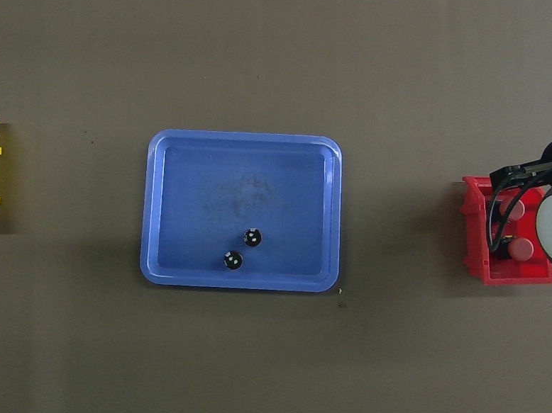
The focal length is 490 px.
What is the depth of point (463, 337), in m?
0.82
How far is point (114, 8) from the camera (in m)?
0.89
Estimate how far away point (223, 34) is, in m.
0.89
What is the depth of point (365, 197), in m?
0.85
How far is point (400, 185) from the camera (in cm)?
85.4
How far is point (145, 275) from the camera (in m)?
0.83
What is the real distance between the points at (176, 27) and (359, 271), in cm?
54.8
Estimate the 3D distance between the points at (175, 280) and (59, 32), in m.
0.50
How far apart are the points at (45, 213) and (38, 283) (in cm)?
12.1
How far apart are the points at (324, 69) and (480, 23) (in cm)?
29.9
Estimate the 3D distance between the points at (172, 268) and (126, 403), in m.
0.23
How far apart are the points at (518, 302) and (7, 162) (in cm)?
92.1
